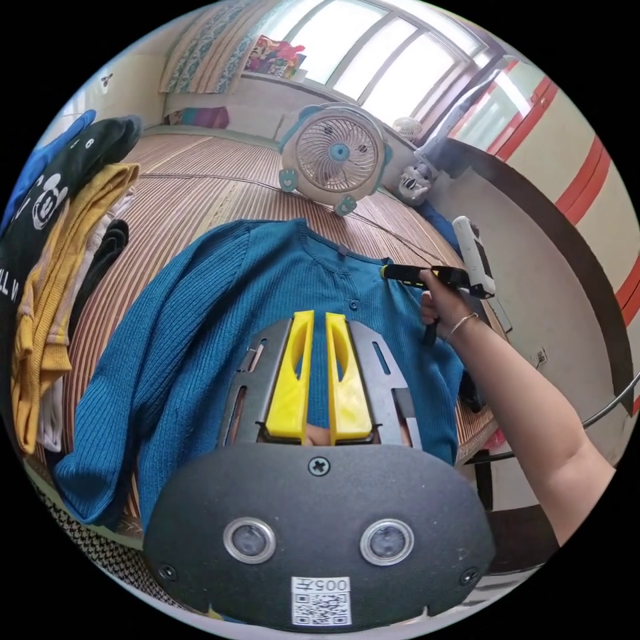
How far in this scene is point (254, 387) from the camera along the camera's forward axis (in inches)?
2.93

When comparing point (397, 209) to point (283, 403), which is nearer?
point (283, 403)

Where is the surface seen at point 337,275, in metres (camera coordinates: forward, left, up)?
(0.371, -0.030, 0.099)

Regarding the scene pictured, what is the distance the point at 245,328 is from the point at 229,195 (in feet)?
1.270

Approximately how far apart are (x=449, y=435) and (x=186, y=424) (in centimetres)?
41.2

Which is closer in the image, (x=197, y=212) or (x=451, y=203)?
(x=197, y=212)

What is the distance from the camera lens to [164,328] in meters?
0.159

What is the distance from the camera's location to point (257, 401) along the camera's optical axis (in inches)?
2.75

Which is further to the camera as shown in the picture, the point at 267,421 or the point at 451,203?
the point at 451,203

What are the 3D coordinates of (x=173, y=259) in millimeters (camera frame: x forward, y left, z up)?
(201, 203, 88)

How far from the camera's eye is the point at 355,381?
81 mm

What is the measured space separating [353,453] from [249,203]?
512 millimetres

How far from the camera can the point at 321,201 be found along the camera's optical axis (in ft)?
1.707

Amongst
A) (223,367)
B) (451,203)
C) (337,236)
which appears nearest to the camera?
(223,367)

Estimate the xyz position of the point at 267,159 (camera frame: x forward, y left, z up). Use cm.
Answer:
(66.4, 25.9, 78.2)

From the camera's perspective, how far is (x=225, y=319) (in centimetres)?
21.4

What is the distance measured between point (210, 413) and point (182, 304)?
0.408 feet

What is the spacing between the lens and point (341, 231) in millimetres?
505

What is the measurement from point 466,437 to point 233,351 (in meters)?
0.512

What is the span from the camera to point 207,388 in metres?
0.171

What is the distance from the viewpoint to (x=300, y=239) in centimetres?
36.6

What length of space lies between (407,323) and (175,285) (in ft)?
1.364

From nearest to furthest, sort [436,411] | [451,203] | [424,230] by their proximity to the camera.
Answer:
[436,411], [424,230], [451,203]
